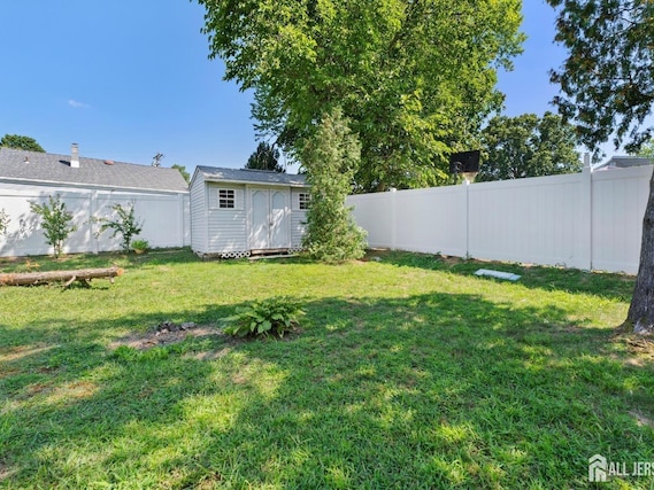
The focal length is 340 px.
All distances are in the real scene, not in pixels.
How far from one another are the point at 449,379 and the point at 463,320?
1.51 meters

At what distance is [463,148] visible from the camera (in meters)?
17.0

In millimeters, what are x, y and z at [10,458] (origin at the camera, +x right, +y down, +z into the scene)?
(-1628, 1105, 1837)

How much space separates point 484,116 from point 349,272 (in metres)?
15.3

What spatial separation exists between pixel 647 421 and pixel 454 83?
45.8 feet

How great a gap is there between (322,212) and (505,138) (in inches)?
1081

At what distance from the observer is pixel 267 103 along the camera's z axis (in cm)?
1552

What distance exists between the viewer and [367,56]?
34.0 feet

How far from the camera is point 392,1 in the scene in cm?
1042

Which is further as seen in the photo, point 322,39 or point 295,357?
point 322,39

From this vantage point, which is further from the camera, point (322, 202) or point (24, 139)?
point (24, 139)

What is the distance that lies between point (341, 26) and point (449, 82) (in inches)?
209

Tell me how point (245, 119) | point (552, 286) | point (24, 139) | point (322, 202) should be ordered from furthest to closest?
point (24, 139) > point (245, 119) > point (322, 202) > point (552, 286)

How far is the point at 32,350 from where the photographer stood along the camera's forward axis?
3.38 meters

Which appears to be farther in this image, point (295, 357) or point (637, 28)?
point (637, 28)

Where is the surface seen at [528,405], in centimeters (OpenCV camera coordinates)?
(127, 101, 208)

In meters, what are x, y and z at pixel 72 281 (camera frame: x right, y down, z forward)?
(-4.52, 0.66, 6.29)

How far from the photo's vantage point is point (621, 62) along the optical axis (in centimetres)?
437

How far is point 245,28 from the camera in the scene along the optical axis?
9.70m

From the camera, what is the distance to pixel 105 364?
2978mm

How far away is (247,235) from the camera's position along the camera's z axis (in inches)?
413

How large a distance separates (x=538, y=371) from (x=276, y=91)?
11.4 m

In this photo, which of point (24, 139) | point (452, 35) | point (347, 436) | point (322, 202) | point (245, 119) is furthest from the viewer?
point (24, 139)
